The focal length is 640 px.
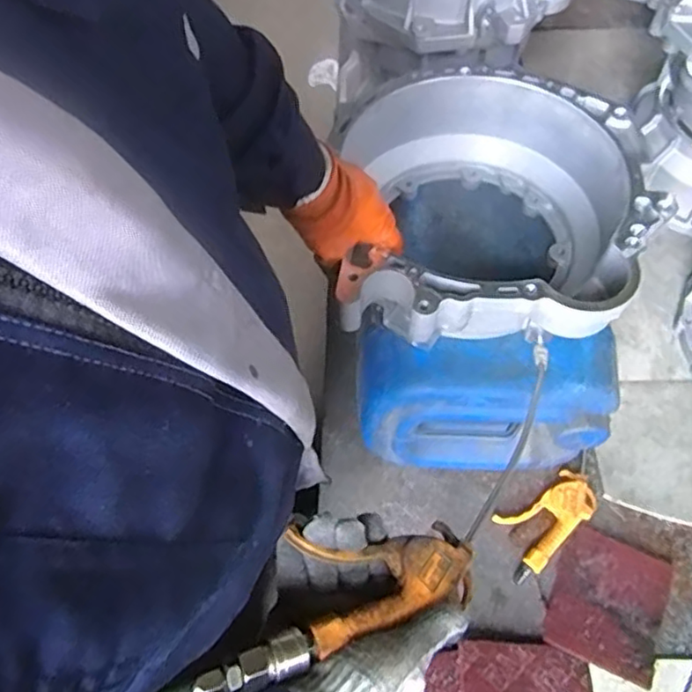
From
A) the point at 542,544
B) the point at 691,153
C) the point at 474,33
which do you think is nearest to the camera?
the point at 542,544

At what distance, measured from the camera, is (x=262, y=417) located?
10.71 inches

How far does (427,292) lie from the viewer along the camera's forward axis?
1.854 feet

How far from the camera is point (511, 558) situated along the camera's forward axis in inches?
31.88

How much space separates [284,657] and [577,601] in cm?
55.1

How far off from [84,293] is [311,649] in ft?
0.89

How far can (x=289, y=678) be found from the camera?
0.35 meters

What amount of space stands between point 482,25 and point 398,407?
570 mm

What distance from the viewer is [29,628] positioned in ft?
0.53

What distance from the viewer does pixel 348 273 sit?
57.8cm

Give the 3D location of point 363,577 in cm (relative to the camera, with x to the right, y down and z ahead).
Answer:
(1.1, 15.1, 42.0)

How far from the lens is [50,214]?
0.502ft

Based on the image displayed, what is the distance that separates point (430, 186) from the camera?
80.4cm

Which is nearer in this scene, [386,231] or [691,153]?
[386,231]

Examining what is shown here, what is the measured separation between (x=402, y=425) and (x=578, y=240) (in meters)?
0.29

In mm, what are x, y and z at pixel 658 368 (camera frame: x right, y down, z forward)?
(459, 33, 939)

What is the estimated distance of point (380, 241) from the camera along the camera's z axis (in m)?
0.59

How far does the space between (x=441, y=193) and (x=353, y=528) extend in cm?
52.0

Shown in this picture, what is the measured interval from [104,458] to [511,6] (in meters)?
0.93

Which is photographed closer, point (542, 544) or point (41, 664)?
point (41, 664)

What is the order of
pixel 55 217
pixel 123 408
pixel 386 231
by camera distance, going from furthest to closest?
pixel 386 231 → pixel 123 408 → pixel 55 217

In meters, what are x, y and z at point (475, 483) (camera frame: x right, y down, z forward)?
(0.175, 0.186, 0.863)

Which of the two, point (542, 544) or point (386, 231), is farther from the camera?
point (542, 544)
